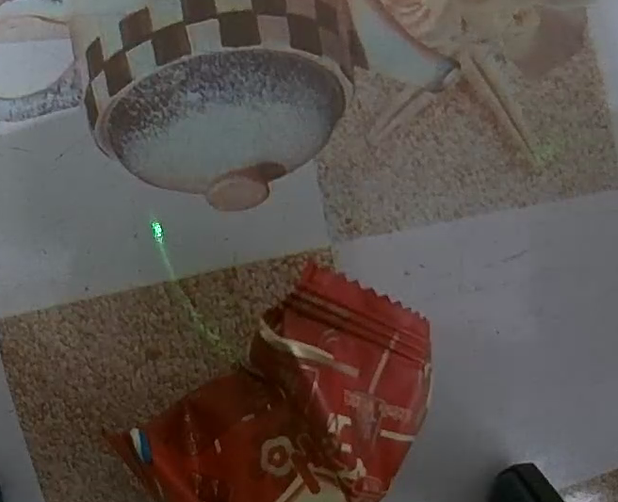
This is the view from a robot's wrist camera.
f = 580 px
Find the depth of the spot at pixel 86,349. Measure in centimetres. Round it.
10 centimetres, roughly.
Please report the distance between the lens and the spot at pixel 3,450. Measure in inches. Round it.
It's about 4 inches away.
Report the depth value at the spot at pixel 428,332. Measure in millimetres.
Close to 100 millimetres.
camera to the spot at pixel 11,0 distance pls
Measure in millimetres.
Looks like 98 millimetres.
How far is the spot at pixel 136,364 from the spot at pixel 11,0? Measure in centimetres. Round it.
Looks like 8 centimetres.
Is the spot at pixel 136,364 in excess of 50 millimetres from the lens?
Yep
